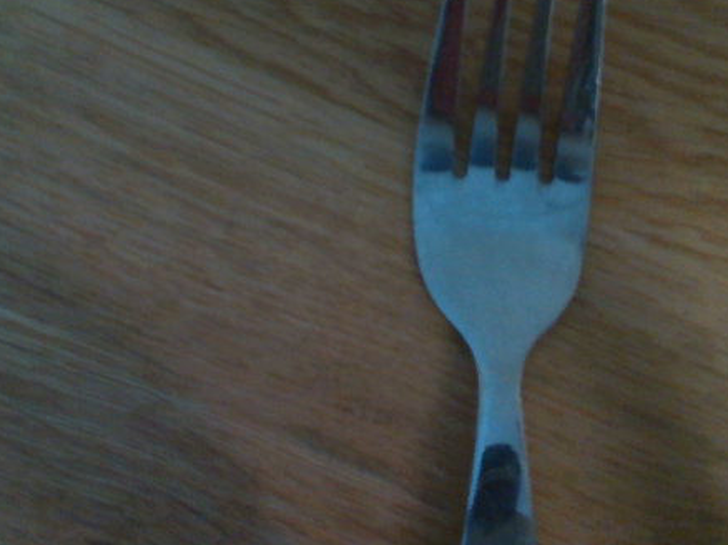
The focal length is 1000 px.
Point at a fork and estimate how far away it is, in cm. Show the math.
Pixel: (499, 230)
Opposite edges: (417, 239), (582, 253)
Span in pixels = sqrt((582 - 417)^2 + (253 - 239)^2) = 166 px
True span ≈ 2.5 cm
Distance from the camera = focal length * true span / span in pixels = 1000 * 2.5 / 166 = 15.1 cm
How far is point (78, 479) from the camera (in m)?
0.154
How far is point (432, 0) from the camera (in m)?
0.168
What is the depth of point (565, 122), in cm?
16.1
